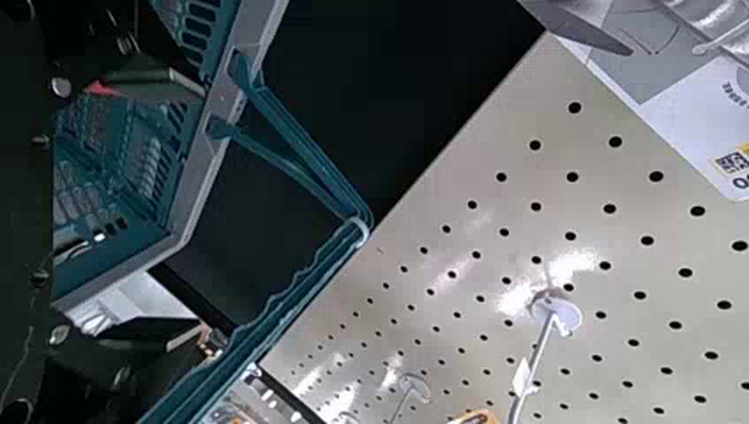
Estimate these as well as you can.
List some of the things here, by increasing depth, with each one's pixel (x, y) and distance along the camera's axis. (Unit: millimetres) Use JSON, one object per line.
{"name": "white metal pegboard hook", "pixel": [725, 39], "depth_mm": 117}
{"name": "white product package", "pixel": [686, 76], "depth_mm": 128}
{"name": "white metal pegboard hook", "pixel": [552, 311], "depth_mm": 270}
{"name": "white metal pegboard hook", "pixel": [410, 384], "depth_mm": 389}

